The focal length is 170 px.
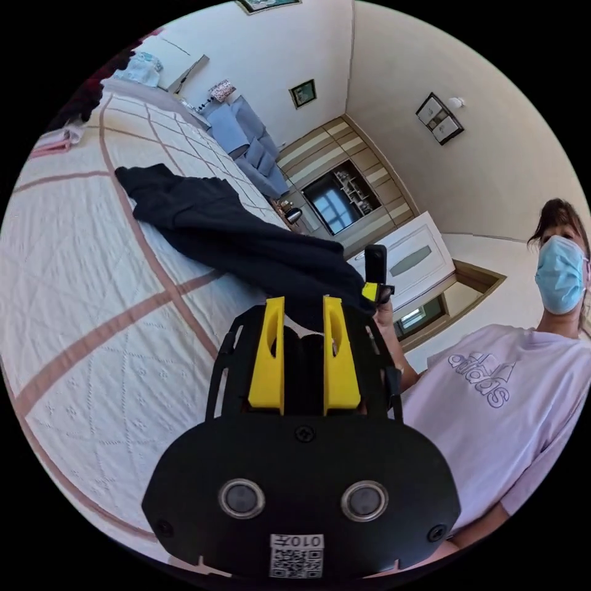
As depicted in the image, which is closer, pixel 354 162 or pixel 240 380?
pixel 240 380

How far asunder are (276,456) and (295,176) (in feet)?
14.779

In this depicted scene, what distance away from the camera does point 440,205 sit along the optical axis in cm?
232.3

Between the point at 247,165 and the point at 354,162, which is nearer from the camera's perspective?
the point at 247,165

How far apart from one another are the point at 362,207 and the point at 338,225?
0.714 meters

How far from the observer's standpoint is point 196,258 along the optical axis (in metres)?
0.198

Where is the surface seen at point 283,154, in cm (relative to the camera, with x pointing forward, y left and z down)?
(325.0, 34.9, -351.9)

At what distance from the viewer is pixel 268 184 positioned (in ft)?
8.624

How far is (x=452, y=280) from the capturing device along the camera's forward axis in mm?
1959

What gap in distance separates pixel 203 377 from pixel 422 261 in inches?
105.60

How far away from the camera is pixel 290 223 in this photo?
2.421 metres

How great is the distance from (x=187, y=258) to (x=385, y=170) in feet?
15.074

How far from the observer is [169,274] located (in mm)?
157

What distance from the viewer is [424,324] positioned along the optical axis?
10.608ft

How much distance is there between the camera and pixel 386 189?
315.2cm

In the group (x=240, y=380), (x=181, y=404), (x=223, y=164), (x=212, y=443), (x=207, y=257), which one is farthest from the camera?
(x=223, y=164)

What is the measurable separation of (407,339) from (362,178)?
3744mm

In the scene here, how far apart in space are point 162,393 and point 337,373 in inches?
5.27

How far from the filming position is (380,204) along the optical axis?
3.320m

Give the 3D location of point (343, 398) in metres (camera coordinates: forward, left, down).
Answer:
(0.062, -0.018, 0.039)

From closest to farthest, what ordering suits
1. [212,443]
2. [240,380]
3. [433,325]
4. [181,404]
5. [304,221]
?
[212,443], [240,380], [181,404], [433,325], [304,221]

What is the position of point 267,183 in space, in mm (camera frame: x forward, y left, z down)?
(2578, 533, -2052)
